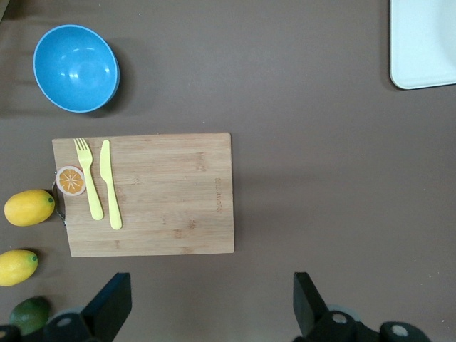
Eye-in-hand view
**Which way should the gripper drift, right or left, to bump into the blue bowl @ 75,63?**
left

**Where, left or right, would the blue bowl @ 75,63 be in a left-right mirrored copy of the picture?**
right

